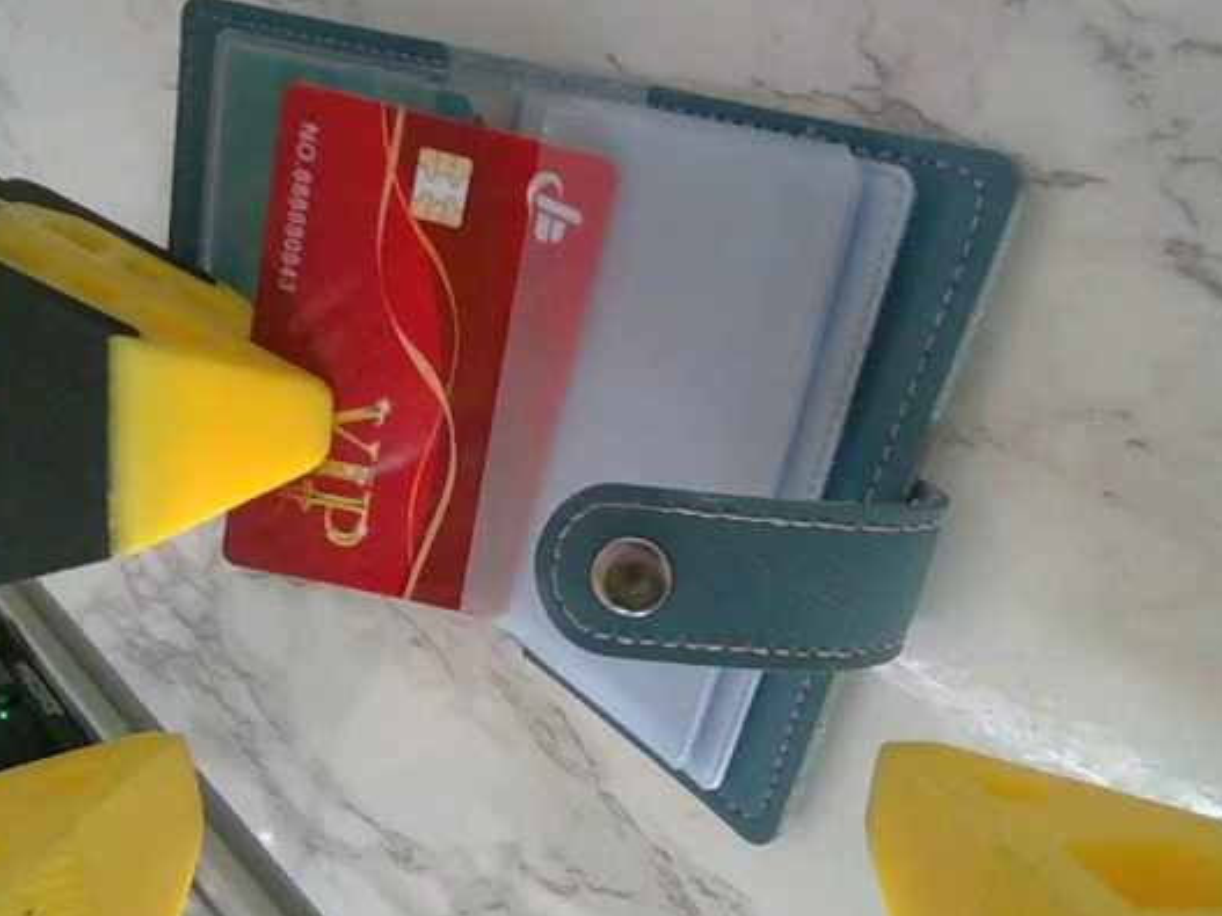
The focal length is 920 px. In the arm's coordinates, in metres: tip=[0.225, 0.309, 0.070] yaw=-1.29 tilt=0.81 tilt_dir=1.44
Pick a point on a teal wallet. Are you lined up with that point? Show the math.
Teal wallet: pixel (759, 576)
Where the gripper would land, going straight down: (797, 645)
Gap right in the picture: about 0.006 m (measured parallel to the ground, though from here the point appears left of the landing spot)
Gap up in the picture: about 0.016 m
Picture right, in the arm's axes = (cos(yaw), sin(yaw)) = (cos(-1.29), sin(-1.29)) = (0.277, -0.961)
Picture up, in the arm's axes = (-sin(yaw), cos(yaw)) = (0.961, 0.277)
Move = gap right * picture right + gap up * picture up = 0.006 * (0.277, -0.961) + 0.016 * (0.961, 0.277) = (0.017, -0.001) m
Goal = tip + move = (0.225, 0.309) + (0.017, -0.001) = (0.242, 0.308) m
Length of the move = sqrt(0.017^2 + (-0.001)^2) = 0.017 m
Lined up (within 0.02 m)? 0.017 < 0.02, so yes
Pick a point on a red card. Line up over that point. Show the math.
Red card: pixel (425, 379)
Where the gripper would land, going straight down: (797, 645)
Gap right in the picture: about -0.057 m
Gap up in the picture: about 0.036 m
Picture right, in the arm's axes = (cos(yaw), sin(yaw)) = (cos(-1.29), sin(-1.29)) = (0.277, -0.961)
Picture up, in the arm's axes = (-sin(yaw), cos(yaw)) = (0.961, 0.277)
Move = gap right * picture right + gap up * picture up = -0.057 * (0.277, -0.961) + 0.036 * (0.961, 0.277) = (0.019, 0.065) m
Goal = tip + move = (0.225, 0.309) + (0.019, 0.065) = (0.244, 0.374) m
Length of the move = sqrt(0.019^2 + 0.065^2) = 0.068 m
Lined up already (within 0.02 m)? 0.068 >= 0.02, so no
